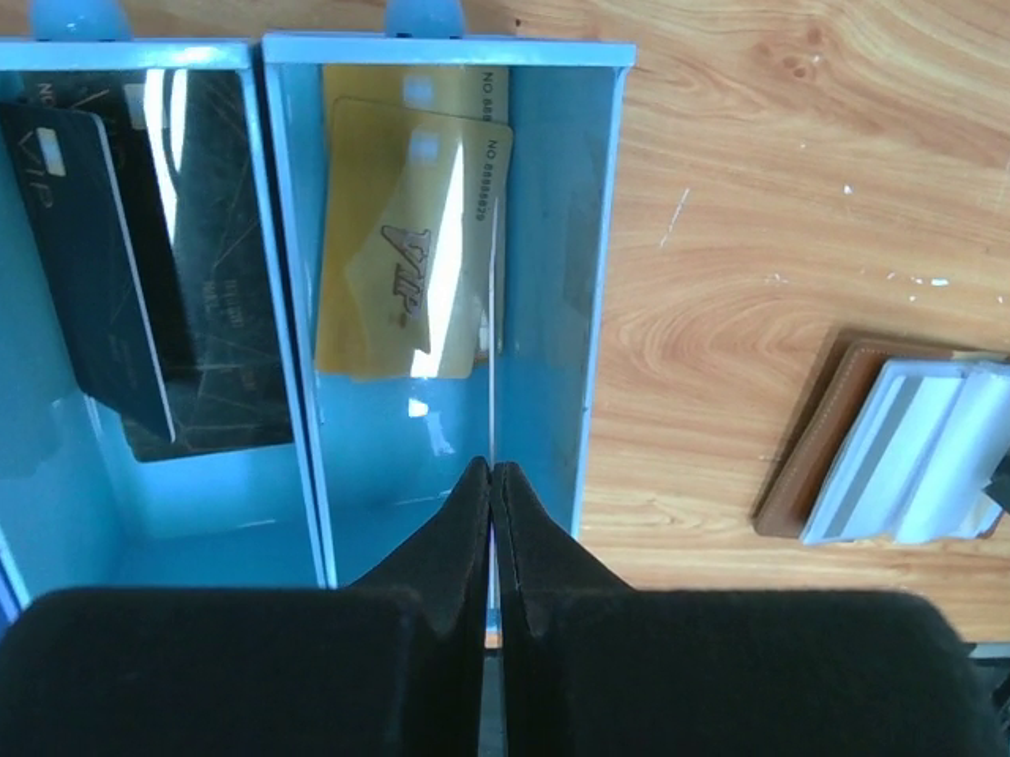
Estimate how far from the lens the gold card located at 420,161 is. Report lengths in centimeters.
Around 20.4 centimeters

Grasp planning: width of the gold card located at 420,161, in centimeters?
Around 5.4 centimeters

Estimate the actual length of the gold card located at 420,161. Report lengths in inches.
Around 3.3 inches

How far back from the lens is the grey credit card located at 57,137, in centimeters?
Around 16.2 centimeters

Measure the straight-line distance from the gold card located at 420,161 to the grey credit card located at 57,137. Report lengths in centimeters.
Around 9.3 centimeters

